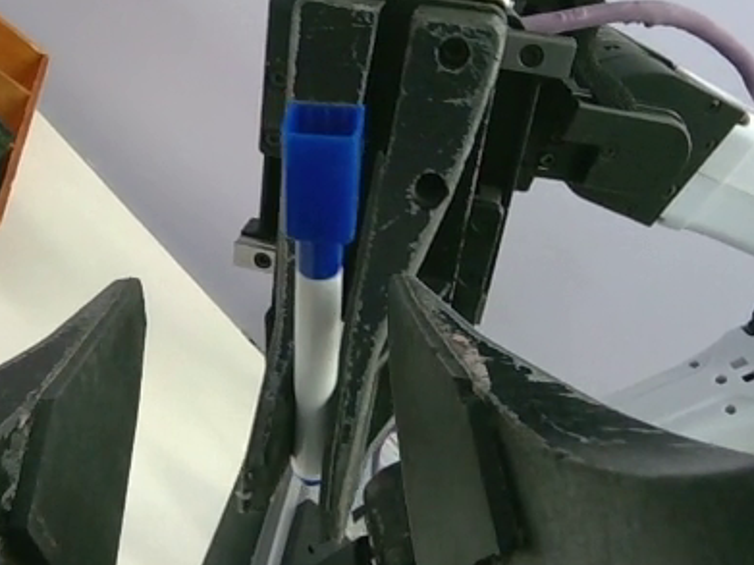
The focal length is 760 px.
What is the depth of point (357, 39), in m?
0.181
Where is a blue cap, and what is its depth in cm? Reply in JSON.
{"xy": [323, 134], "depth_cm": 13.0}
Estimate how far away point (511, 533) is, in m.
0.071
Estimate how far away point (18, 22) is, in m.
0.751
